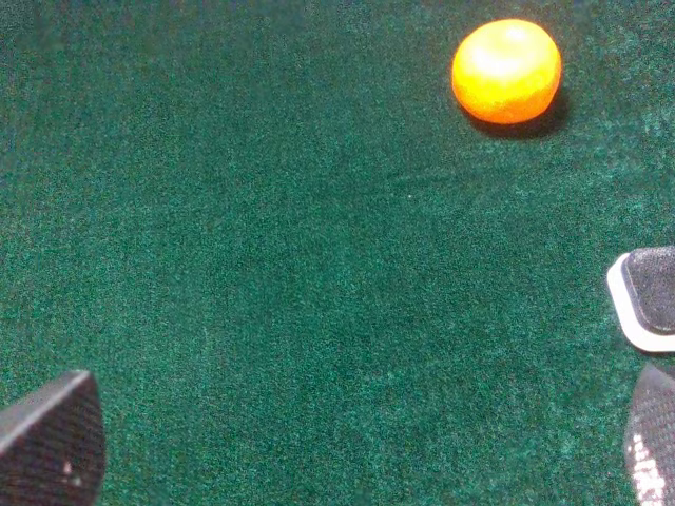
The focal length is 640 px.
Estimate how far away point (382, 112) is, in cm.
49.8
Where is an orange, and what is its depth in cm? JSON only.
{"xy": [507, 65], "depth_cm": 43.8}
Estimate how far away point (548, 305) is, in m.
0.407
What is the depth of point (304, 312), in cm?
40.7
